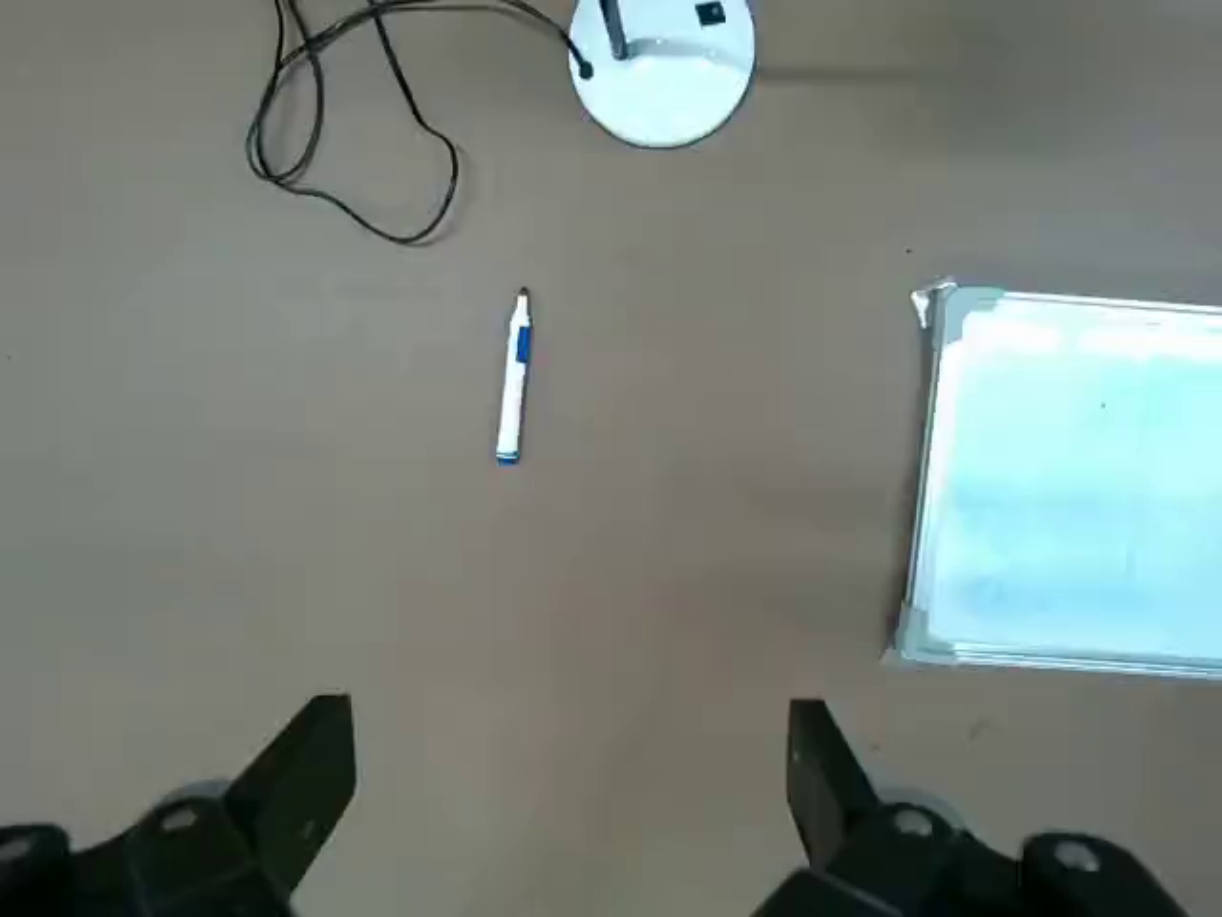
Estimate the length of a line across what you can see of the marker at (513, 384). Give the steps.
Real size ≈ 13.6 cm
Edge pixels: (506, 463), (523, 289)
Apparent size = sqrt((523 - 506)^2 + (463 - 289)^2) = 175 px
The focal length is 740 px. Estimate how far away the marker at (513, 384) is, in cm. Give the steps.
Depth = focal length * real size / apparent size = 740 * 13.6 / 175 = 57.5 cm
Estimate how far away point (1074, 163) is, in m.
0.56
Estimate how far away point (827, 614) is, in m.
0.60
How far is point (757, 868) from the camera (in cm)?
62.0
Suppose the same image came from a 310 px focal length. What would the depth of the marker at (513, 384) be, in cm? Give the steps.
Depth = focal length * real size / apparent size = 310 * 13.6 / 175 = 24.1 cm
